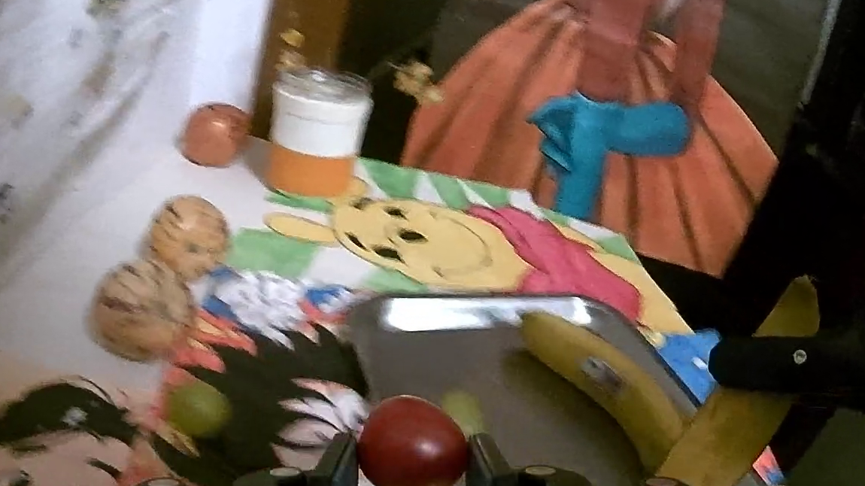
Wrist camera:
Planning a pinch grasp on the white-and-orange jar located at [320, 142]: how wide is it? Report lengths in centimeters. 8.1 centimeters
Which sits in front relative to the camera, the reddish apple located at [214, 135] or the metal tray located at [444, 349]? the metal tray
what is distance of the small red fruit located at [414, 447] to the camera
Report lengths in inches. 5.4 inches
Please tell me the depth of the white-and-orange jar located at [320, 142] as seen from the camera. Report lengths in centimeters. 45.3 centimeters
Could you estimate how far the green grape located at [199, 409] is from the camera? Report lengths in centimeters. 22.8 centimeters
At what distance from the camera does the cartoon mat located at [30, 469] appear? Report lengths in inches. 7.4 inches
